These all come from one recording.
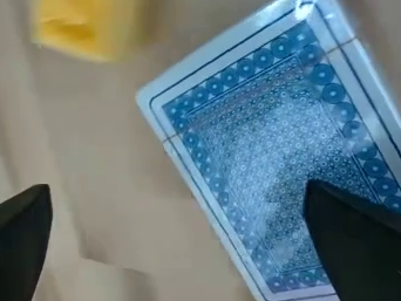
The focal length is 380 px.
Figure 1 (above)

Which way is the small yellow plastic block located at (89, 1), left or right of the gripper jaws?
left
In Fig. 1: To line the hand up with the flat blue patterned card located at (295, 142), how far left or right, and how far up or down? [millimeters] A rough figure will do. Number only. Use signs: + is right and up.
[33, 13]
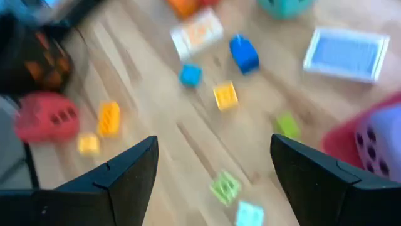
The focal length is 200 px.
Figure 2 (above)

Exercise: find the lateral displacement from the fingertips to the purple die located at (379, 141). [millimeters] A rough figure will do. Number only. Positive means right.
169
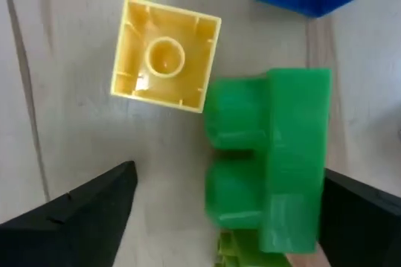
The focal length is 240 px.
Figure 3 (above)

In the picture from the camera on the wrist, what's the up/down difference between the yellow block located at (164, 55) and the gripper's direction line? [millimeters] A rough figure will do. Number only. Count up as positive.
51
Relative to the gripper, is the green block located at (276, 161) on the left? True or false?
False
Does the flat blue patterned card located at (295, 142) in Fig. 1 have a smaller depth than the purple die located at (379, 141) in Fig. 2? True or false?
True
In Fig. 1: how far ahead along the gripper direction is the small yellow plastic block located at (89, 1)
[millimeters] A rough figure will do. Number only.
37
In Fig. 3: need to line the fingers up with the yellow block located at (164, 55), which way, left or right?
left
